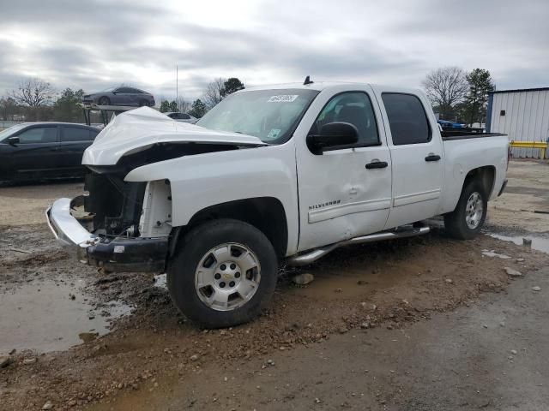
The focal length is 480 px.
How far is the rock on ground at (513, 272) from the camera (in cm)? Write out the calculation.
Edge pixels: (503, 269), (521, 276)
Actual span ≈ 20.6 cm
Span in pixels = sqrt((521 - 503)^2 + (276 - 269)^2) = 19 px
Distance = focal length * actual span / span in pixels = 480 * 20.6 / 19 = 520.4 cm
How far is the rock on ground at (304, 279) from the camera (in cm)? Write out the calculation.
Edge pixels: (292, 281), (314, 277)
Actual span ≈ 22.1 cm
Span in pixels = sqrt((314 - 292)^2 + (281 - 277)^2) = 22 px
Distance = focal length * actual span / span in pixels = 480 * 22.1 / 22 = 482.2 cm
